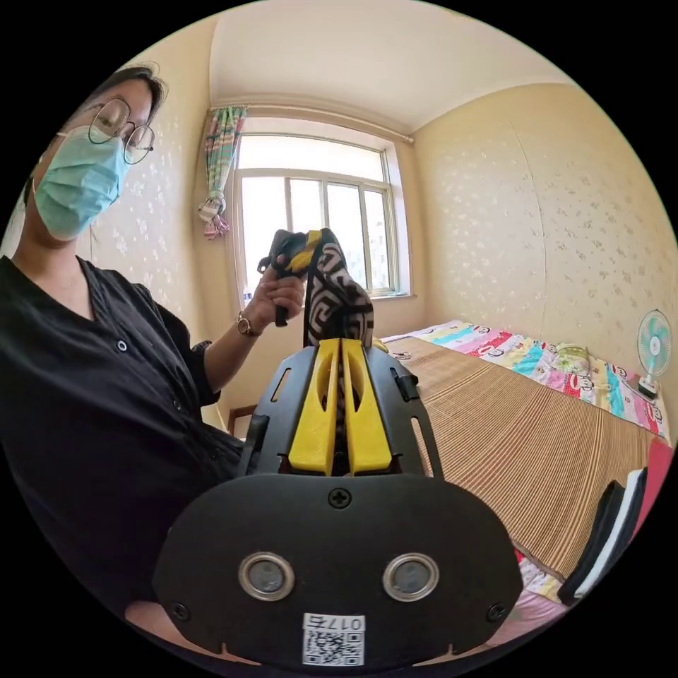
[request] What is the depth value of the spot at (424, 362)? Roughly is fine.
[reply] 4 ft
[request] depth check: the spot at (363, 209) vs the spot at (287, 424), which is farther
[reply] The spot at (363, 209)
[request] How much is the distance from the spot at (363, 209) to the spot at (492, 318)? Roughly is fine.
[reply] 6 ft
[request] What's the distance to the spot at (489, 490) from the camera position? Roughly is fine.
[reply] 1 ft
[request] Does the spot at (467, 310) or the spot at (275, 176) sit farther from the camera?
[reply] The spot at (467, 310)
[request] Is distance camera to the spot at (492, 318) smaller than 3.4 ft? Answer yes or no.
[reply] No
